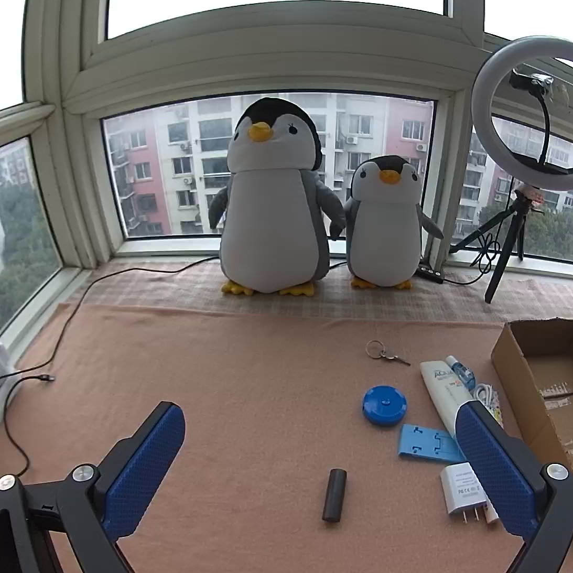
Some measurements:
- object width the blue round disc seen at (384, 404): 5.0 centimetres
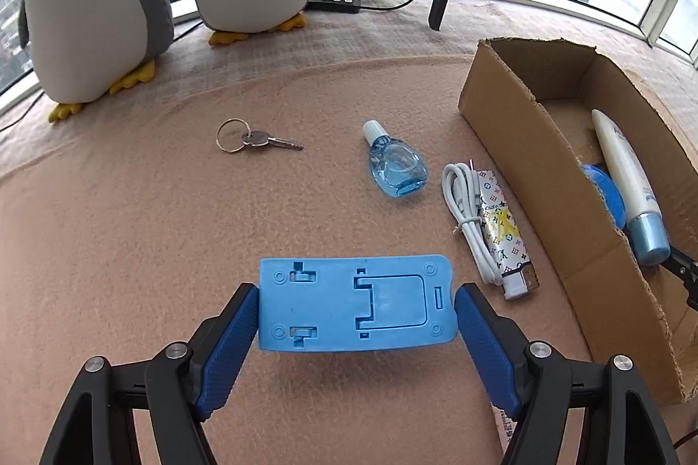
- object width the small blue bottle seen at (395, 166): 2.7 centimetres
